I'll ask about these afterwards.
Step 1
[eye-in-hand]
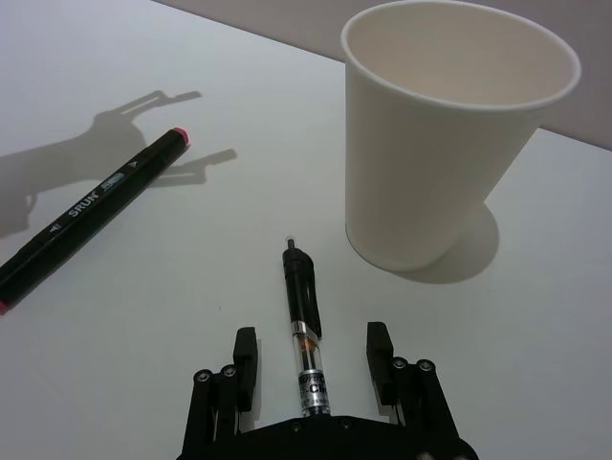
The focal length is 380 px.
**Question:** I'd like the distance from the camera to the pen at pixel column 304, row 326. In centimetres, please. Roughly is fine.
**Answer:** 19 cm

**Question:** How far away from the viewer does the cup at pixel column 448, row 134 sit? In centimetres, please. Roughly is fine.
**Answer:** 13 cm

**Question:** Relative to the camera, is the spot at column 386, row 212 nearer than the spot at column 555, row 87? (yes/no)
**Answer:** No

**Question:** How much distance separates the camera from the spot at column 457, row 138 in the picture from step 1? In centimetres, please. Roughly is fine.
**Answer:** 13 cm

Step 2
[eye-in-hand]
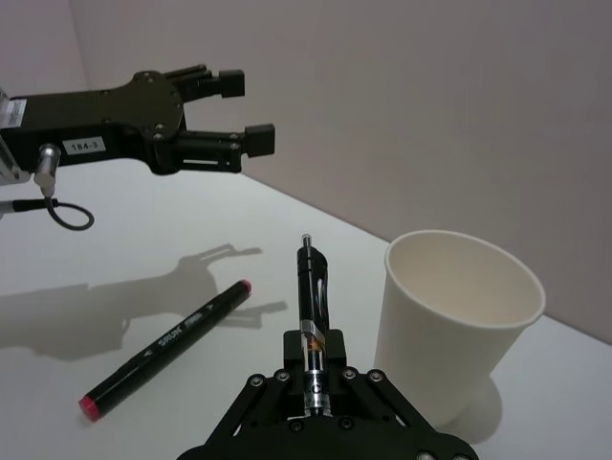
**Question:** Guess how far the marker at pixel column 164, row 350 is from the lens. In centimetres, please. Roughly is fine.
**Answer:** 27 cm

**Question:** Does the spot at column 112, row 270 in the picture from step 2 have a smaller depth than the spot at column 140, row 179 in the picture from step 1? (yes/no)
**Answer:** No

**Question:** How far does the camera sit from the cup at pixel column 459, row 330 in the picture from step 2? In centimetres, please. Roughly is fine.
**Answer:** 18 cm

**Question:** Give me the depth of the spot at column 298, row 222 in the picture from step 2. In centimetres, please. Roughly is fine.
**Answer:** 47 cm

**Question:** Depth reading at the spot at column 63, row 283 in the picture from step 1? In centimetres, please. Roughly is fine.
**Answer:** 20 cm

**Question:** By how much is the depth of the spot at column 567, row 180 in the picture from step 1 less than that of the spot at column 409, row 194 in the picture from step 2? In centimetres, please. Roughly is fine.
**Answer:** 14 cm

